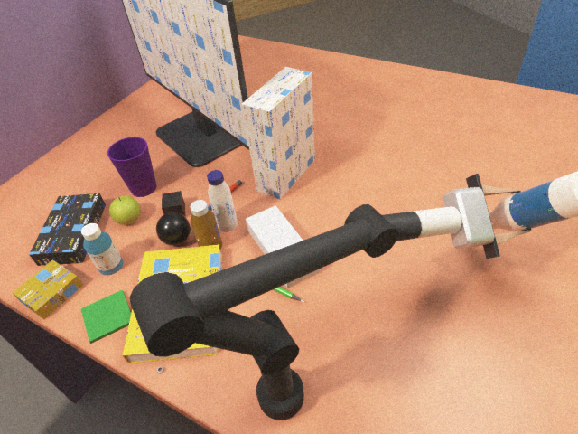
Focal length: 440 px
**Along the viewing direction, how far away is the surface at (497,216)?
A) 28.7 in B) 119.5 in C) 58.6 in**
A

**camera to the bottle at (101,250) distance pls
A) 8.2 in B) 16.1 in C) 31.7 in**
C

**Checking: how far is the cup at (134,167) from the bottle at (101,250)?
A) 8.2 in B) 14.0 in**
A

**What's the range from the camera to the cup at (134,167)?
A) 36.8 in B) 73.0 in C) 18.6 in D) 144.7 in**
A

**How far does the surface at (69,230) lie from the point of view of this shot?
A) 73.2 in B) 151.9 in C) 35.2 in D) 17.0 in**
C

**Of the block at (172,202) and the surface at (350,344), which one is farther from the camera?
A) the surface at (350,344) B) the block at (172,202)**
B

